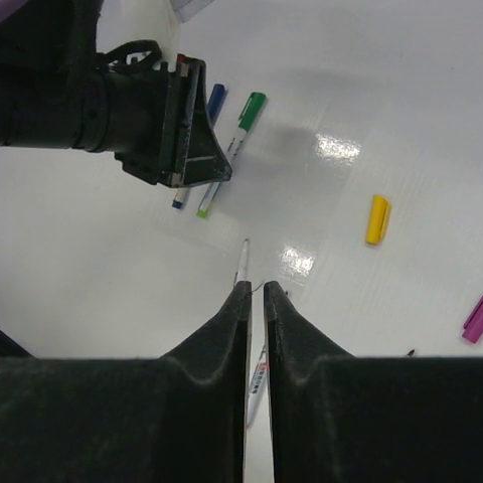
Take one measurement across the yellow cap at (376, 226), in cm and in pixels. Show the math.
Real span ~ 4.1 cm
Edge pixels: (373, 244), (383, 197)
Span in the image = sqrt((383 - 373)**2 + (244 - 197)**2) = 48 px
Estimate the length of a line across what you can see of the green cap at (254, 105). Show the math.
Real span ~ 3.9 cm
Edge pixels: (243, 128), (260, 93)
Span in the image = sqrt((260 - 243)**2 + (128 - 93)**2) = 39 px
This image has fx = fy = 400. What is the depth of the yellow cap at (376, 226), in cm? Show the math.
Distance = focal length * real span / span in the image = 400 * 4.1 / 48 = 34.2 cm
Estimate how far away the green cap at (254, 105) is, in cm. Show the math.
Distance = focal length * real span / span in the image = 400 * 3.9 / 39 = 40.0 cm
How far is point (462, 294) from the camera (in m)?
0.309
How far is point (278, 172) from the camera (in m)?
0.389
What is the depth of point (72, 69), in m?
0.220
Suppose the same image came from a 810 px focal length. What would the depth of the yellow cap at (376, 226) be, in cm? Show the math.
Distance = focal length * real span / span in the image = 810 * 4.1 / 48 = 69.2 cm
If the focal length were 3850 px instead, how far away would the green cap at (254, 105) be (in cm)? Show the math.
Distance = focal length * real span / span in the image = 3850 * 3.9 / 39 = 385.0 cm
